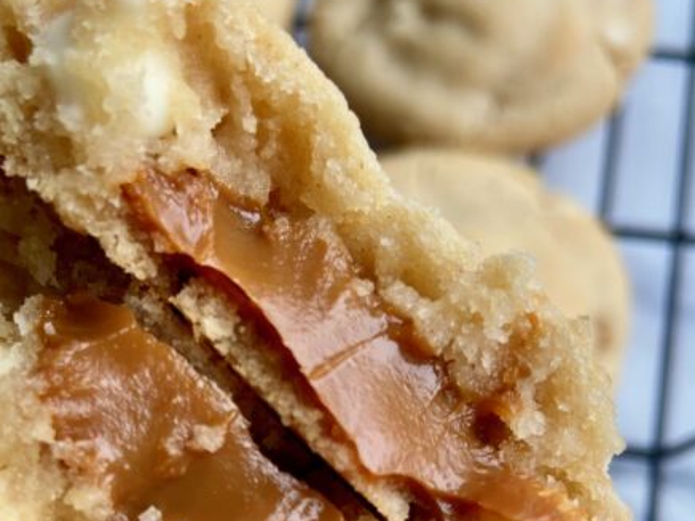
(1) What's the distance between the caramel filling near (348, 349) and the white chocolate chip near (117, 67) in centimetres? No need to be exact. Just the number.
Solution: 3
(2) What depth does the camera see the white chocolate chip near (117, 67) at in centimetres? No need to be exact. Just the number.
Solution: 17
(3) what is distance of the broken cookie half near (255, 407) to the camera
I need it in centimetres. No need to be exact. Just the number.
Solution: 19
